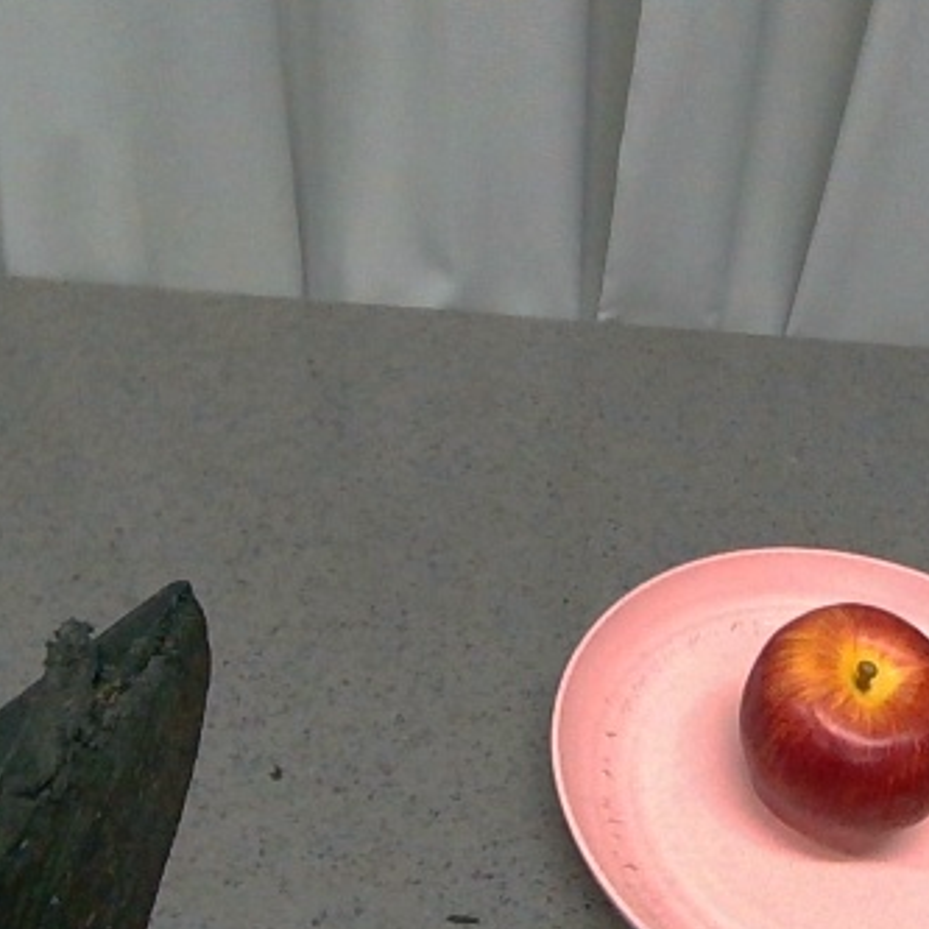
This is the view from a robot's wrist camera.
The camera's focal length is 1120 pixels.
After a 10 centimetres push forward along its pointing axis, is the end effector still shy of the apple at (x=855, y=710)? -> yes
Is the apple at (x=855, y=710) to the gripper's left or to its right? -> right
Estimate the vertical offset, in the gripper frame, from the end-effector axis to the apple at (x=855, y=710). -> down 20.7 centimetres
